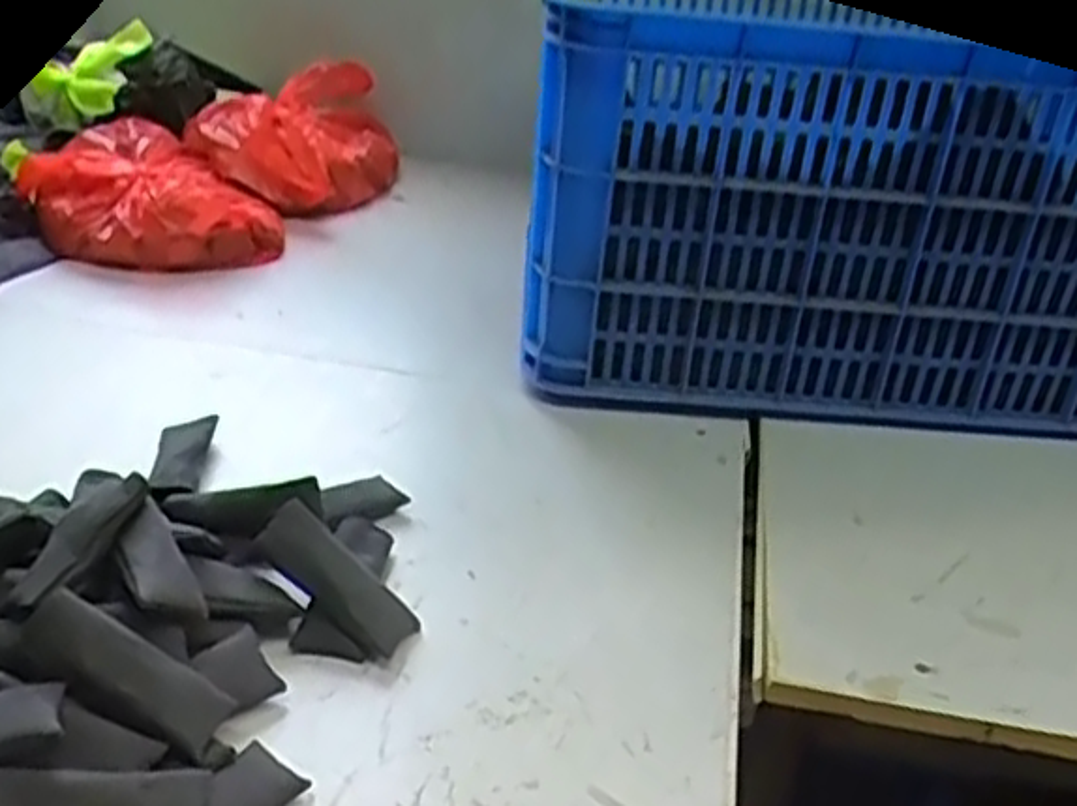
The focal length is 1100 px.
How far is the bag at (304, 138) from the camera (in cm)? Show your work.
Edge pixels: (185, 145), (373, 76)
True span ≈ 22.2 cm
Apparent span = √((373 - 185)² + (145 - 76)²) = 200 px
Depth = focal length × true span / apparent span = 1100 × 22.2 / 200 = 122.1 cm
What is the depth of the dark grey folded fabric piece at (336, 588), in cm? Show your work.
Edge pixels: (272, 517), (399, 645)
True span ≈ 10.5 cm
Apparent span = √((399 - 272)² + (645 - 517)²) = 180 px
Depth = focal length × true span / apparent span = 1100 × 10.5 / 180 = 64.2 cm
